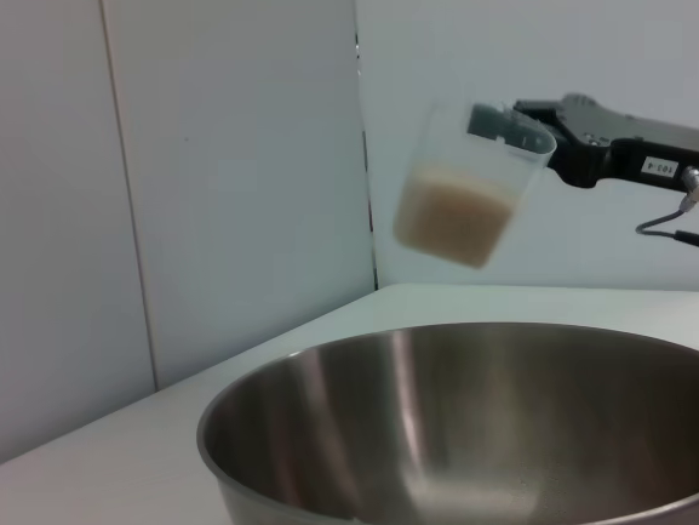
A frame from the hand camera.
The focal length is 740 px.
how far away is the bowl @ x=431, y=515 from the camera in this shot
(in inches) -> 15.0 inches from the camera.
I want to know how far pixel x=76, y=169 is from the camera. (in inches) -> Around 22.2 inches.
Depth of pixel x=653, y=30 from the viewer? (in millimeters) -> The camera is 776 millimeters from pixel x=653, y=30.
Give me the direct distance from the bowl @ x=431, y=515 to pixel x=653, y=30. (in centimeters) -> I get 60.3 centimeters.
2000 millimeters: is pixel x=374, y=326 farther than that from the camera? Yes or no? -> no
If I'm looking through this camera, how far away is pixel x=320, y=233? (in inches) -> Its depth is about 33.4 inches.
